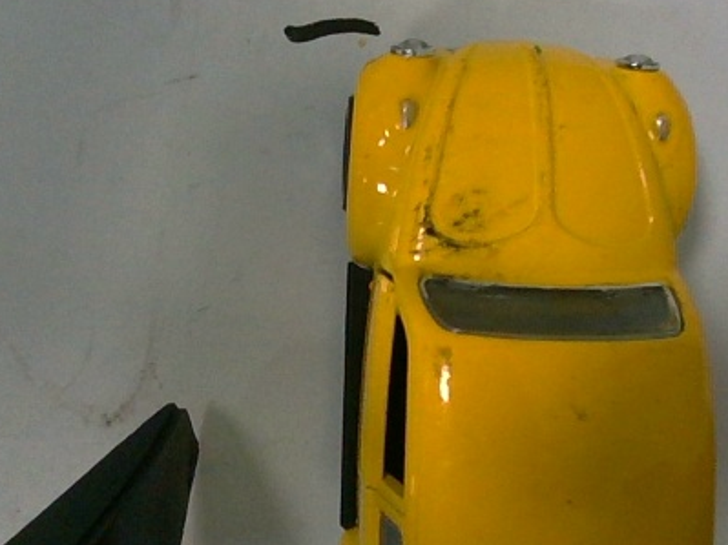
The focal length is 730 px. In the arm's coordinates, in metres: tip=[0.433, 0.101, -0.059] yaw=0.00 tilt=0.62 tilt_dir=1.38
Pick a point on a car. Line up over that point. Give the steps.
Car: pixel (531, 385)
Spot straight below the gripper: (453, 410)
Offset right in the image ≈ 0.004 m
Offset up in the image ≈ 0.005 m
Image right, in the arm's axes = (cos(yaw), sin(yaw)) = (cos(0.00), sin(0.00)) = (1.000, 0.000)
Image up, in the arm's axes = (-sin(yaw), cos(yaw)) = (0.000, 1.000)
Move = offset right * image right + offset up * image up = 0.004 * (1.000, 0.000) + 0.005 * (0.000, 1.000) = (0.004, 0.005) m
Goal = tip + move = (0.433, 0.101) + (0.004, 0.005) = (0.437, 0.106) m
Distance to move = sqrt(0.004^2 + 0.005^2) = 0.006 m
Lined up to begin with (within 0.02 m)? 0.006 < 0.02, so yes
